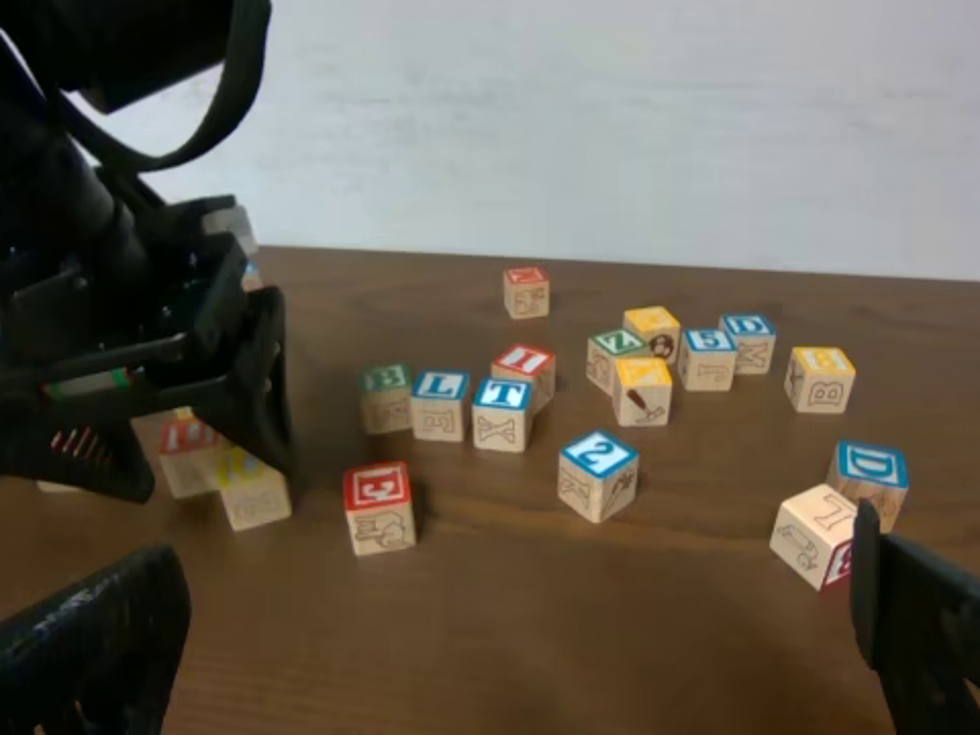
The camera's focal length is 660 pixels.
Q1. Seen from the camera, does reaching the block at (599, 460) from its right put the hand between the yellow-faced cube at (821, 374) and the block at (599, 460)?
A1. yes

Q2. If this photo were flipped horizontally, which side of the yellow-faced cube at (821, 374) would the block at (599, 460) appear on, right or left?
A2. right

